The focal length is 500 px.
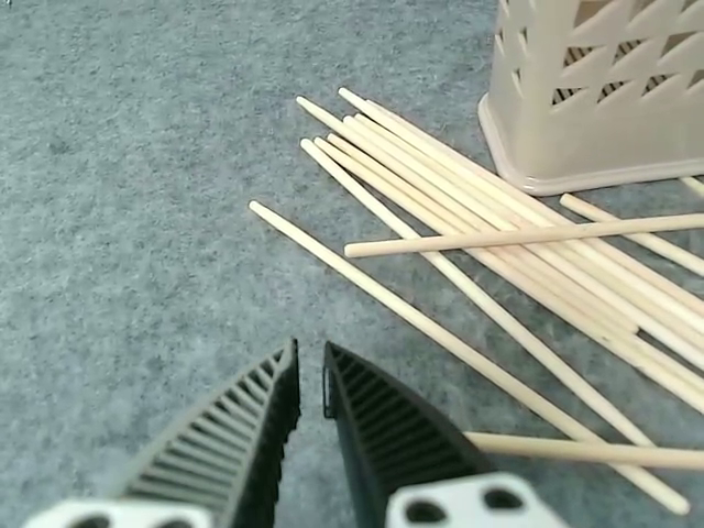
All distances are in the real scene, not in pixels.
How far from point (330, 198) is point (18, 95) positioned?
19.9cm

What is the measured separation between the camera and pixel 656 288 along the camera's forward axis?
0.176 m

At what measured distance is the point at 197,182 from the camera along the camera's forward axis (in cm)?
23.3

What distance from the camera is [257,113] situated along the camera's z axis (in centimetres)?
25.3

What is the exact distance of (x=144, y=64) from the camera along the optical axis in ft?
0.924

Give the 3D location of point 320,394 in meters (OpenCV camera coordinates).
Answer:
(-0.011, 0.045, 0.174)

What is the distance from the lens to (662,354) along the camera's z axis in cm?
16.6

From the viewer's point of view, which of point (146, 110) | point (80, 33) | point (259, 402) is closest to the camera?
point (259, 402)

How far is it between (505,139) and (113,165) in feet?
0.604

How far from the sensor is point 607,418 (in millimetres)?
158

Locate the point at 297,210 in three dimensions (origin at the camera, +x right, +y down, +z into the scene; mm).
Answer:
(-23, -24, 219)

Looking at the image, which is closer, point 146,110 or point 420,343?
point 420,343

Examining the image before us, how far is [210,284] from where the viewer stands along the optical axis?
204mm

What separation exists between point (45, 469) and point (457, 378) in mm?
146

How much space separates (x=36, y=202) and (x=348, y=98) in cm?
15.8

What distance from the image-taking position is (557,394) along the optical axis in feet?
0.542

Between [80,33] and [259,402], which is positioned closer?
[259,402]

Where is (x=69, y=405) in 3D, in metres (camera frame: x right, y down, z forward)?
(-0.103, 0.051, 0.183)

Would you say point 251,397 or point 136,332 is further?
point 136,332

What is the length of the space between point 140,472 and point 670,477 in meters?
0.150

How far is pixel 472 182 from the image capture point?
8.37 inches

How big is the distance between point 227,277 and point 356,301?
2.19 inches

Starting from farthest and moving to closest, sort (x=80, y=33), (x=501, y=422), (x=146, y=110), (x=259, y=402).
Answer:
(x=80, y=33) > (x=146, y=110) > (x=501, y=422) > (x=259, y=402)
